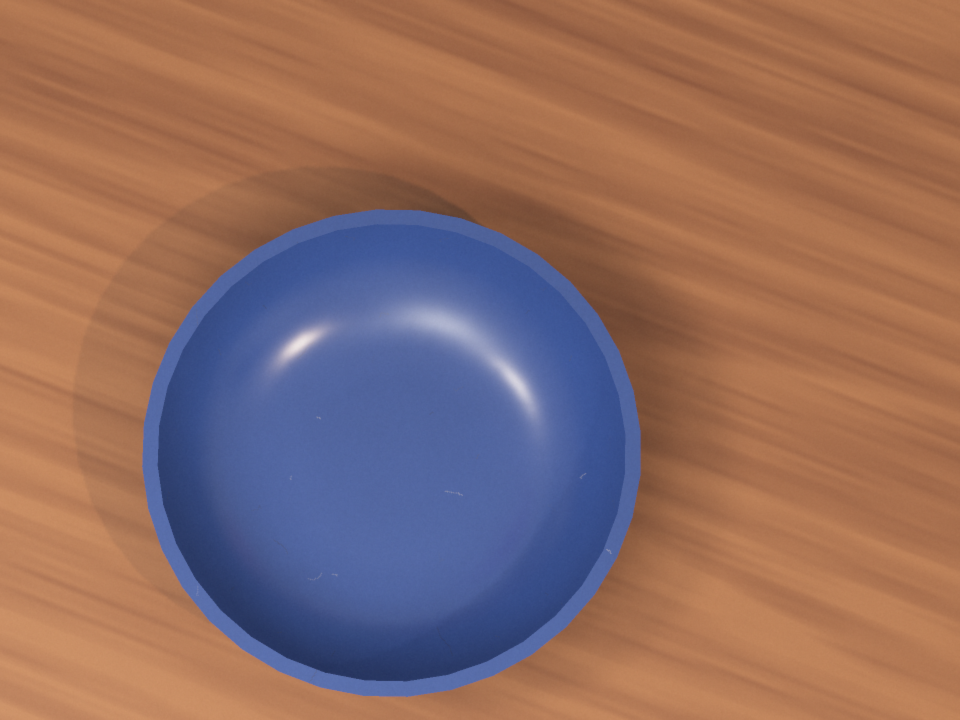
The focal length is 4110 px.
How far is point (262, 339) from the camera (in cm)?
81.9
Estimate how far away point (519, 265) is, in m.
0.809
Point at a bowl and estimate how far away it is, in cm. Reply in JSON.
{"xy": [391, 453], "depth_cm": 81.9}
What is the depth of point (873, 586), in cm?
81.7
